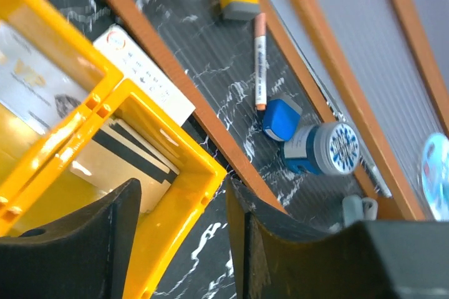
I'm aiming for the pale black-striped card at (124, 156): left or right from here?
left

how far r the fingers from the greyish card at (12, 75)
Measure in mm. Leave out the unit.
191

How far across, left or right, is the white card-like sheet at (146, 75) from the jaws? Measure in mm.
left 37

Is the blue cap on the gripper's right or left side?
right

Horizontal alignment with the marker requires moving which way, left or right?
right

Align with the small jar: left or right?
right

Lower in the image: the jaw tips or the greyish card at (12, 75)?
the jaw tips

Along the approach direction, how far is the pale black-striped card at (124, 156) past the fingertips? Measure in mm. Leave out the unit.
89

